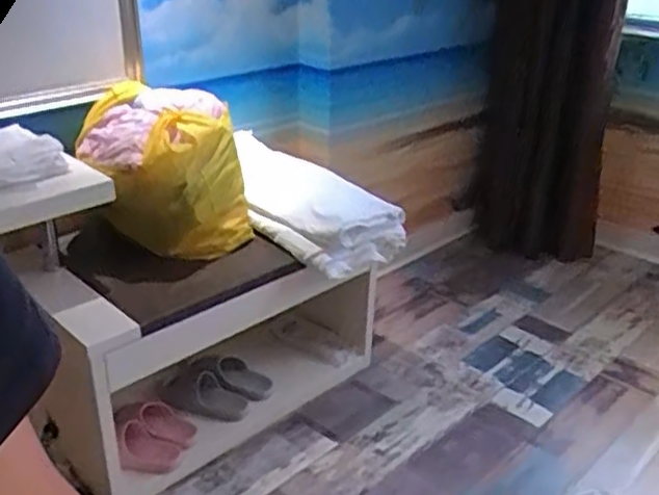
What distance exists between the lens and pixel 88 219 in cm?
134.3

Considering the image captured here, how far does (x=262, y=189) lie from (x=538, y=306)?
1.012 m

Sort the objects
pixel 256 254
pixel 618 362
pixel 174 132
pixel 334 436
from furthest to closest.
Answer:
pixel 618 362, pixel 334 436, pixel 256 254, pixel 174 132

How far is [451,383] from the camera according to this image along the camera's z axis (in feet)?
5.986

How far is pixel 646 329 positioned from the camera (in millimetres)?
2137

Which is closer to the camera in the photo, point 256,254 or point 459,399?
point 256,254

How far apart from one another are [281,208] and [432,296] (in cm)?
81.9

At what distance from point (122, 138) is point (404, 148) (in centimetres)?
148.2

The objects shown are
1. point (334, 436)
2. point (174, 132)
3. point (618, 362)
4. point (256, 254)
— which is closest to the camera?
point (174, 132)

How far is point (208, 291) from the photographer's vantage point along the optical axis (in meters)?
1.418

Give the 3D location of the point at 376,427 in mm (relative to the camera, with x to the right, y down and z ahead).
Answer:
(116, 442, 1707)

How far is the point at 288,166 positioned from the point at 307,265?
0.291 meters

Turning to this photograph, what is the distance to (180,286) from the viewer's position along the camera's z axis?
4.556ft

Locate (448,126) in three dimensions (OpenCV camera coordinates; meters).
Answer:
(0.412, -0.420, 2.412)

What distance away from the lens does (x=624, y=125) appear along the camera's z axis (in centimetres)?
213.0

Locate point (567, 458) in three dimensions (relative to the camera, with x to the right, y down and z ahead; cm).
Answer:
(54.5, 48.3, 159.8)

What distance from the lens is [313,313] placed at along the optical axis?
1836 millimetres

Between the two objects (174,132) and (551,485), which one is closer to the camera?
(174,132)

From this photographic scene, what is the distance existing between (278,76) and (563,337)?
1.091m

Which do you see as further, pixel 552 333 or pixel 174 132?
pixel 552 333

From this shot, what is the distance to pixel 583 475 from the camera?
155.0 centimetres

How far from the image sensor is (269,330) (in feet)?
6.407

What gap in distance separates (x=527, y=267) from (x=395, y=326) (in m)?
0.716
